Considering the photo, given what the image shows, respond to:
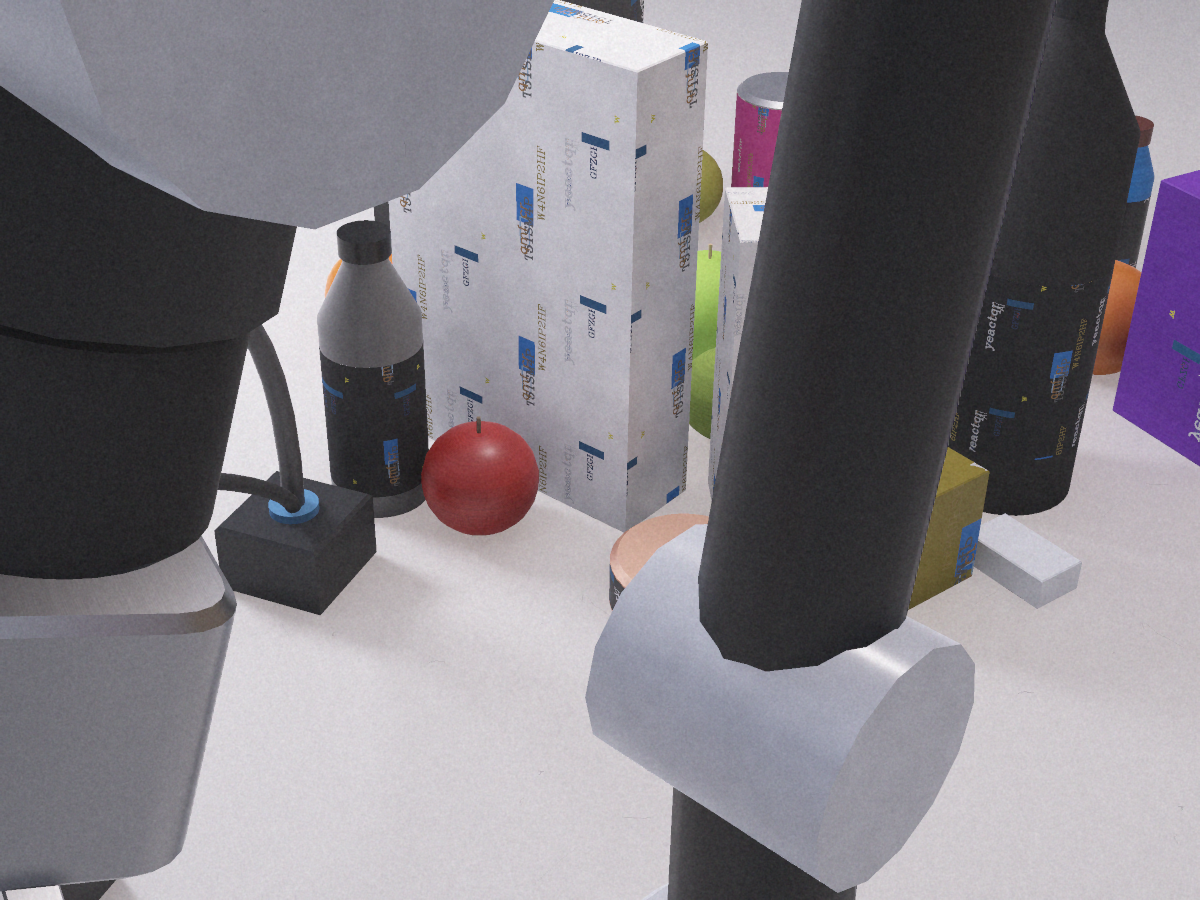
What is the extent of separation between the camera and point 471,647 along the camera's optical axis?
89.9 centimetres

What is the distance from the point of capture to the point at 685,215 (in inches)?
36.02

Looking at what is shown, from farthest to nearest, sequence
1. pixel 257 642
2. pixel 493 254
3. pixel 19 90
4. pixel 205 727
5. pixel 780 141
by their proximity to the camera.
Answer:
pixel 493 254 > pixel 257 642 > pixel 780 141 > pixel 205 727 > pixel 19 90

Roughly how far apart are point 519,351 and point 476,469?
8.0 centimetres

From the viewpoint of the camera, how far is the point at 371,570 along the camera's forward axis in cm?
95.5

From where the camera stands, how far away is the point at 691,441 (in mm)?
1074

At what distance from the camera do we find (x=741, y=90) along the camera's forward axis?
129.9 cm

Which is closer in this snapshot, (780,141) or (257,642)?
(780,141)

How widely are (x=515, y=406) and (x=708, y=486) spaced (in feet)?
0.43

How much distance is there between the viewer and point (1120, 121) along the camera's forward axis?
0.89m

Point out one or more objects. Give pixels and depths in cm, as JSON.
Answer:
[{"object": "block", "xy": [1025, 561], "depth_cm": 93.7}, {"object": "bottle", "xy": [1050, 272], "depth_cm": 92.1}]

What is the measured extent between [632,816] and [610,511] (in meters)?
0.24

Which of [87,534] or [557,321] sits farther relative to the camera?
[557,321]

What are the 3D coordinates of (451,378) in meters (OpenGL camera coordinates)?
(-0.092, 0.044, -1.032)

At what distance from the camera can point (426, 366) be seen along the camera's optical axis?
1.04 meters

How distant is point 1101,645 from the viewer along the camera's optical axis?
907mm

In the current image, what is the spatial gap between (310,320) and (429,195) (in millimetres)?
260

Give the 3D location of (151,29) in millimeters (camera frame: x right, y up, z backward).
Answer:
(-58, 54, -215)
